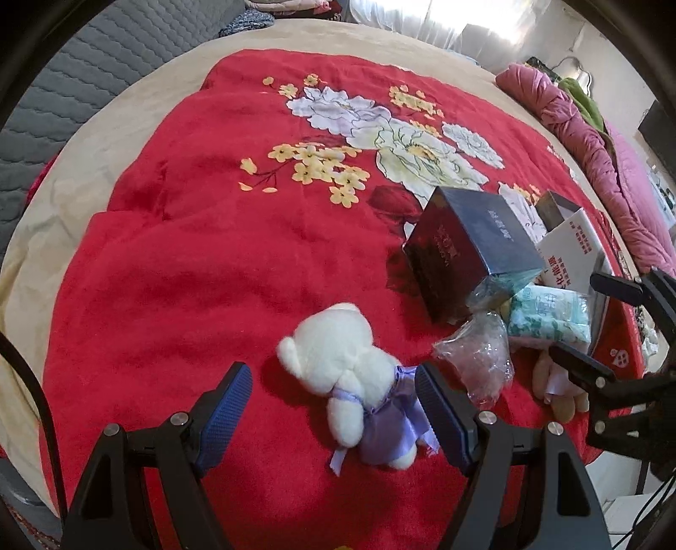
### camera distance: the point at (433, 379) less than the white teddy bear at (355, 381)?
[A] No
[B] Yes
[B]

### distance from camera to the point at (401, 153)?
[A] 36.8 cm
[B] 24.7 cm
[B]

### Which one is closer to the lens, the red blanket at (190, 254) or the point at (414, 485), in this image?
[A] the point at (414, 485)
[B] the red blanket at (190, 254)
[A]

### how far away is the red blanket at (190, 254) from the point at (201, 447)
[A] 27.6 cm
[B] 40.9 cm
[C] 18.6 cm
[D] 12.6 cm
[D]

